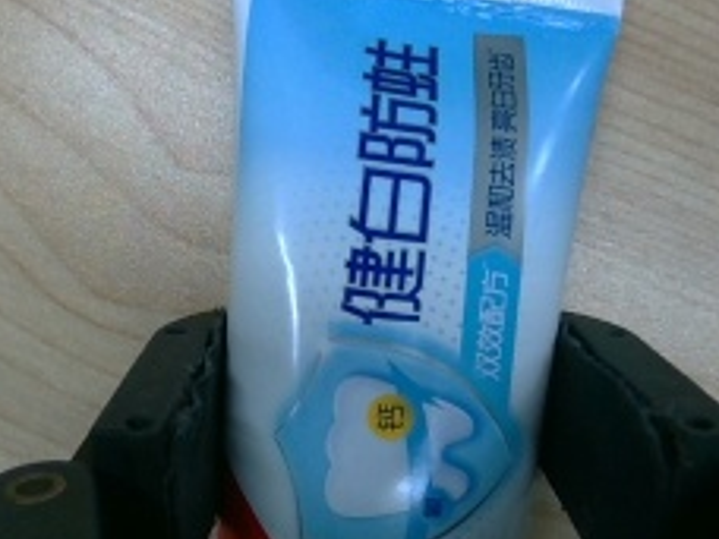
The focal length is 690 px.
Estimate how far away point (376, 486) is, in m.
0.07
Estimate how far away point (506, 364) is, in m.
0.09
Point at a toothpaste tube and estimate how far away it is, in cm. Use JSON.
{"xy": [427, 52], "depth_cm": 9.7}
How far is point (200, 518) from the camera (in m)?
0.07
